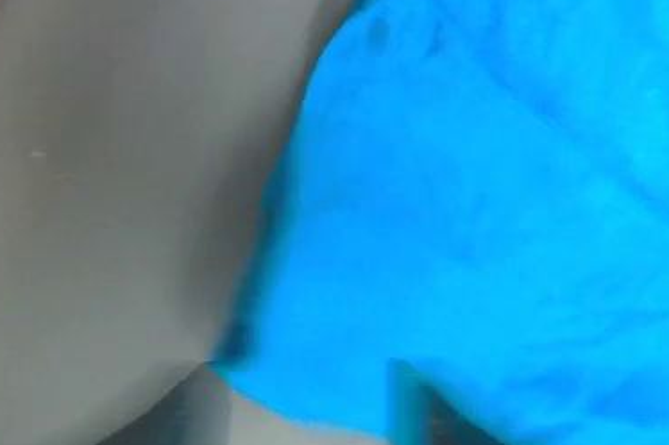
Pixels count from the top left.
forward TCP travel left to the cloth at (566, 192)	97 millimetres
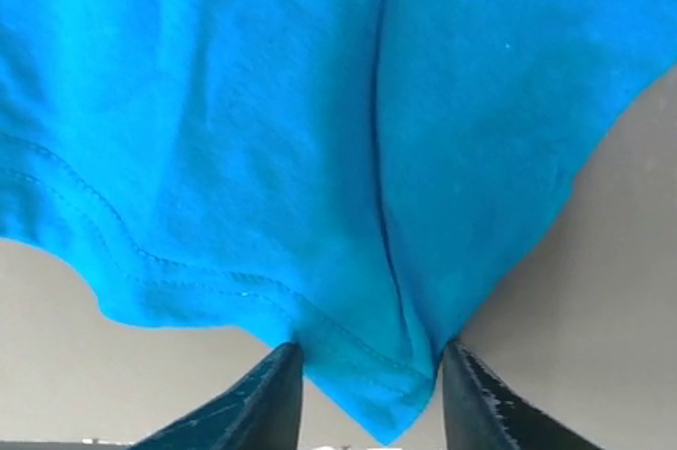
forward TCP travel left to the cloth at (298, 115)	15 millimetres
